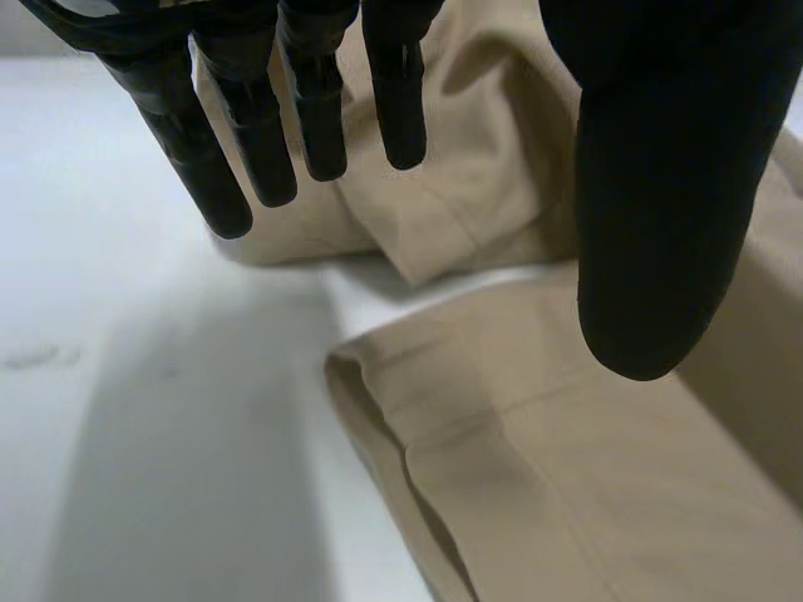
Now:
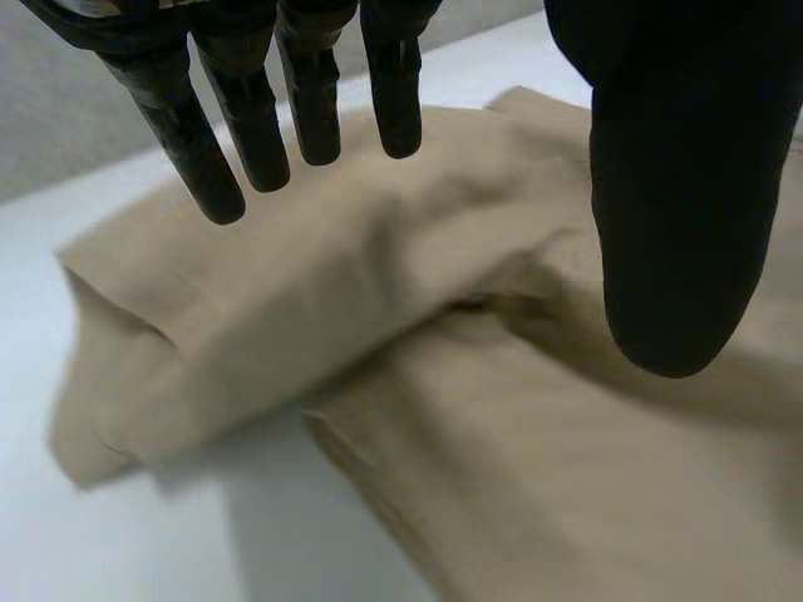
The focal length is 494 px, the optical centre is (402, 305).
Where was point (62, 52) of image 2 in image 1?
out of view
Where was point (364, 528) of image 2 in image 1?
[371, 521]
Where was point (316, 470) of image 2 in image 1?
[322, 427]
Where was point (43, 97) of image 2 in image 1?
out of view
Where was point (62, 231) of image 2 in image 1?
[91, 93]
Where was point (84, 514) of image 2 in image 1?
[2, 390]
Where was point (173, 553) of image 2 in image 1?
[103, 475]
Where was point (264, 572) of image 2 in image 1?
[219, 539]
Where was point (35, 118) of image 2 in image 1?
out of view
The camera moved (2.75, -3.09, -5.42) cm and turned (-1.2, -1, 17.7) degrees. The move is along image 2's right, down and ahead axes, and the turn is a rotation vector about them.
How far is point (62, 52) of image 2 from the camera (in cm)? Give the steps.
Match in image 1: out of view, so can't triangulate
Depth: about 58.8 cm
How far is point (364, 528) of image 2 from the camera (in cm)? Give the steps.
Match in image 1: (371, 521)
Lens distortion: small
Without the rotation = (371, 521) rotated by (1.2, 1, -17.7) degrees = (445, 507)
Shift in x = 445 - 364 = 81 px
Pixels from centre = 445 - 402 = 43 px
Depth = (focal length * move right - pixels from centre * move ahead) / shift = (494 * 2.75 - 43 * (-5.42)) / 81 = (1358.5 - (-233.06)) / 81 = 1591.56 / 81 = 19.6 cm
